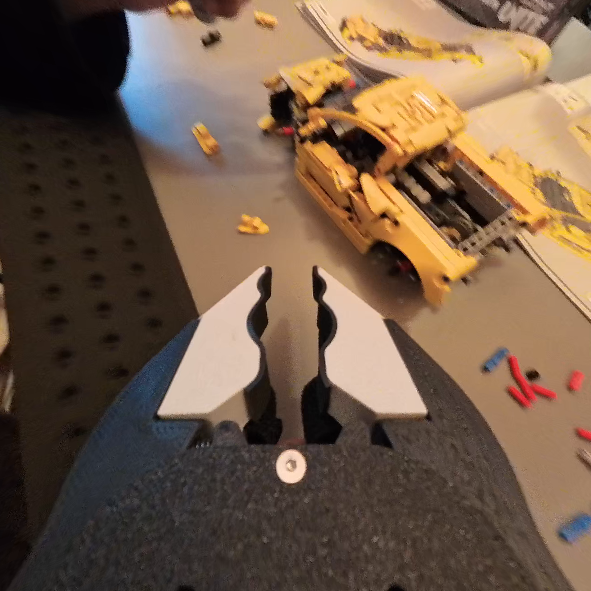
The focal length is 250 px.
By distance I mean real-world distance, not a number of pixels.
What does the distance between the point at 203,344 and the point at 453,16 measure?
1.798 feet

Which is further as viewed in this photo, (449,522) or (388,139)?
(388,139)

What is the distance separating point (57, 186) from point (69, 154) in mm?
34

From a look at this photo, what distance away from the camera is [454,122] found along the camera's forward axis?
0.174 m

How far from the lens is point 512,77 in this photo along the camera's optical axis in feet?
0.890

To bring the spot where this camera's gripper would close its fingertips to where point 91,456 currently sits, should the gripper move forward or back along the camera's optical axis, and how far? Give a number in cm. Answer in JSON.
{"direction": "back", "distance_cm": 9.7}

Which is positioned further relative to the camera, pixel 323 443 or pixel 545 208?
pixel 545 208

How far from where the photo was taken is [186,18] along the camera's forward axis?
0.305 metres

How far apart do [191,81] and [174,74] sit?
0.81 inches

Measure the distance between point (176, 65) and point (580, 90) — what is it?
483 millimetres

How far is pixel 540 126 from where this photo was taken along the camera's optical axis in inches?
10.44

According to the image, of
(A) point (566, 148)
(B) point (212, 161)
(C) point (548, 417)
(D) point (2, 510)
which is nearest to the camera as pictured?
(D) point (2, 510)

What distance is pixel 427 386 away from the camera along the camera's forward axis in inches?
2.74

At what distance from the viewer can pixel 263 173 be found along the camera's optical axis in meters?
0.232

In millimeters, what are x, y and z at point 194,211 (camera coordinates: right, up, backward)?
(-86, 72, -212)

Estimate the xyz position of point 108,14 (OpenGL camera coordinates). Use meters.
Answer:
(-0.151, 0.226, -0.200)

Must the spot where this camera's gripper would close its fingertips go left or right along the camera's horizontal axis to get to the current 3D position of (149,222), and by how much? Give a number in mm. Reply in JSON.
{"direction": "left", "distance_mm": 109}

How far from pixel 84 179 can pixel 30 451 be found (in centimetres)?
17.9

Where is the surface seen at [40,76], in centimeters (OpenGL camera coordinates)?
(-20.1, 17.3, -19.6)

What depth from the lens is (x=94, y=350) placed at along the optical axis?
145mm

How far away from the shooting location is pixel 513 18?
1.041ft

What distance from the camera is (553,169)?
0.252m

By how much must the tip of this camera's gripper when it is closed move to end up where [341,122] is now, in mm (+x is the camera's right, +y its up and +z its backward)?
(38, 123, -47)

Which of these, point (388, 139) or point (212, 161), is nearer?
point (388, 139)

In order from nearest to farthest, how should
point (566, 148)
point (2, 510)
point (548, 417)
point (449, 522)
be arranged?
point (449, 522) < point (2, 510) < point (548, 417) < point (566, 148)

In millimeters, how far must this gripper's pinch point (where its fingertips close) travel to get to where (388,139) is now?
108

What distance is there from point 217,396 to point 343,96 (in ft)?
0.828
